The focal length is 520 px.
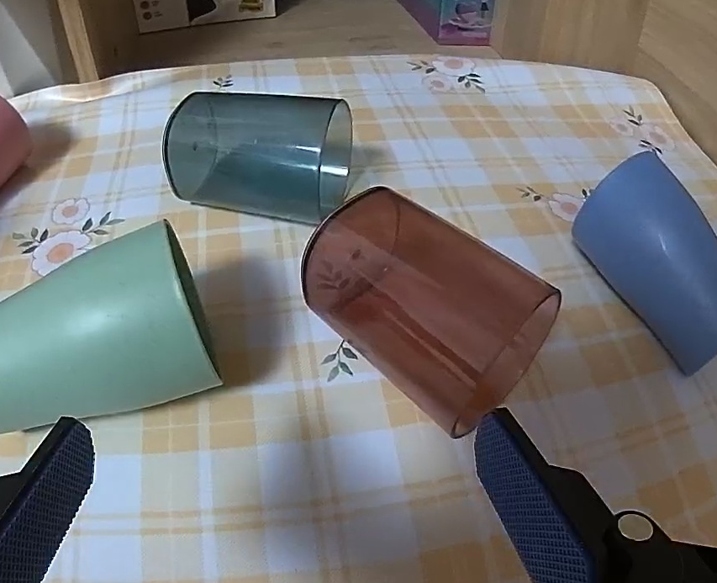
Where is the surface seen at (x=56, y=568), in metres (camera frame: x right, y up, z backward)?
(-0.113, -0.110, -0.156)

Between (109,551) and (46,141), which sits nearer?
(109,551)

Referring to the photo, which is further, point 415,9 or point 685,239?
point 415,9

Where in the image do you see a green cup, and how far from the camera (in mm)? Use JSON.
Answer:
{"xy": [85, 331], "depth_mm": 164}

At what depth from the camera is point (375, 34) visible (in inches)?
21.17

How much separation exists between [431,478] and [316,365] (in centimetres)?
7.2

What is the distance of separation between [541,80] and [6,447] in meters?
0.483

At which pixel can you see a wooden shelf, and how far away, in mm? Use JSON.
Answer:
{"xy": [328, 12], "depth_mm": 578}

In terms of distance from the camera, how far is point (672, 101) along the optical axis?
426mm

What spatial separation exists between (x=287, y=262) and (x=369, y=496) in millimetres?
130

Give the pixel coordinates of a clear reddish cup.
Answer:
(423, 307)

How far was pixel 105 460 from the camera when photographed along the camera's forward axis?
19.0cm

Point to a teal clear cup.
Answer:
[258,155]

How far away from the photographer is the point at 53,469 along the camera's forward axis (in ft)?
0.275

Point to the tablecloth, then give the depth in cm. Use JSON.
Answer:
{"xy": [288, 569], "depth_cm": 17.1}

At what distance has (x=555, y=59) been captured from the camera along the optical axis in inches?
17.86

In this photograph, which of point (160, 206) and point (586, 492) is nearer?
point (586, 492)

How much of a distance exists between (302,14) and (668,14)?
1.388 ft

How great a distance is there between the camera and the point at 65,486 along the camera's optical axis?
0.289ft

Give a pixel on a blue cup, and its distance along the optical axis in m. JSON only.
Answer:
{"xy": [666, 256], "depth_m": 0.225}

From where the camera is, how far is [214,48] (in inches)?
19.81

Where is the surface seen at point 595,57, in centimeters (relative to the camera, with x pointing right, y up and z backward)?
(25.1, 23.4, -45.6)

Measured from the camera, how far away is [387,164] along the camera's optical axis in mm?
332
